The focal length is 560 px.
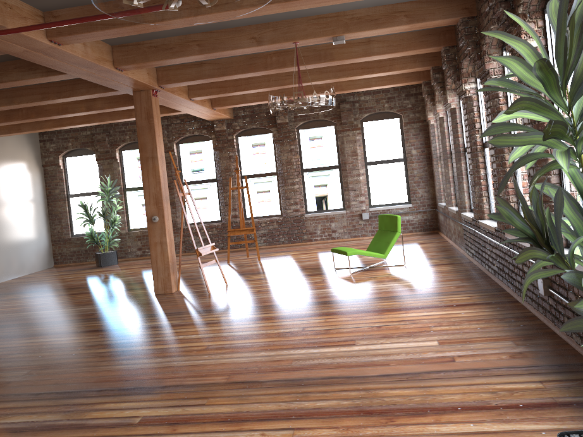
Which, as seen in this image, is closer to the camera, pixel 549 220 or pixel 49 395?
pixel 549 220

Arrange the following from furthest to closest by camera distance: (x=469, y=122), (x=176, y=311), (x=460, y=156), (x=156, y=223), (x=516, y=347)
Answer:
(x=460, y=156)
(x=156, y=223)
(x=469, y=122)
(x=176, y=311)
(x=516, y=347)

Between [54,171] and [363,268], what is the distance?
879 centimetres

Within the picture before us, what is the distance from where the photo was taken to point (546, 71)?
186cm

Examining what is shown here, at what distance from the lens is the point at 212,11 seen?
2707 millimetres

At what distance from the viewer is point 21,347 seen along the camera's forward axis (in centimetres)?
618

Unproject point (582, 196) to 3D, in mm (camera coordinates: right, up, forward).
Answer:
(1274, 97, 2463)

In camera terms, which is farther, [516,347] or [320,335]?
[320,335]

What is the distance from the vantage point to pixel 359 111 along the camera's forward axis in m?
12.6

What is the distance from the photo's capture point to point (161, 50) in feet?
22.0

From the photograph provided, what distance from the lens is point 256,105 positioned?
12.9m

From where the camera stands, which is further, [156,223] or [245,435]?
[156,223]

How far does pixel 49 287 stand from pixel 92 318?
12.4ft

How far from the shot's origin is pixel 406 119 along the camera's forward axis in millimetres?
12471

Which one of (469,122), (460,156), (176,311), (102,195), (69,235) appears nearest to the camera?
(176,311)

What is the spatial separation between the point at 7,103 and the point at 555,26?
337 inches

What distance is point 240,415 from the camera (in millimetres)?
3737

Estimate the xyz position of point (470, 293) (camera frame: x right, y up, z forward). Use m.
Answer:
(2.04, -0.85, 6.48)

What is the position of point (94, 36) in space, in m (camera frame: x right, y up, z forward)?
(-1.95, 1.80, 5.43)

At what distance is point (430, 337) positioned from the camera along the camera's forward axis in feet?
16.4

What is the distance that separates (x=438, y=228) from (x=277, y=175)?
12.6 ft

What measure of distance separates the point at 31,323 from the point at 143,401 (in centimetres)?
399

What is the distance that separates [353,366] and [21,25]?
4153 mm
